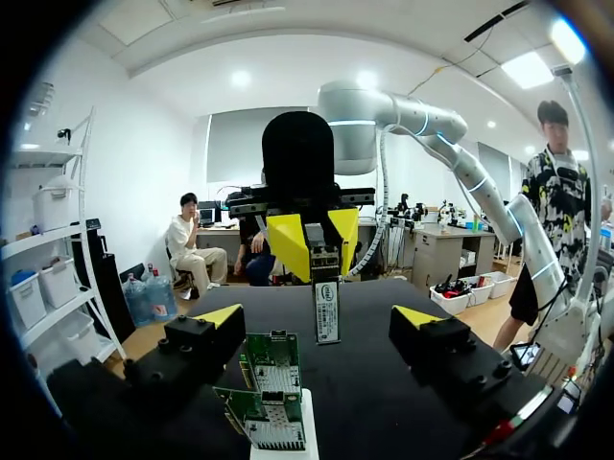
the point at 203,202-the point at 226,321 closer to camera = The point at 226,321
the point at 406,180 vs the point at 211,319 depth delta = 286 centimeters
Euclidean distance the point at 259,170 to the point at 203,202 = 99 centimeters
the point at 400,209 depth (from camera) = 232 centimeters
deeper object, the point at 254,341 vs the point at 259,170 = The point at 259,170
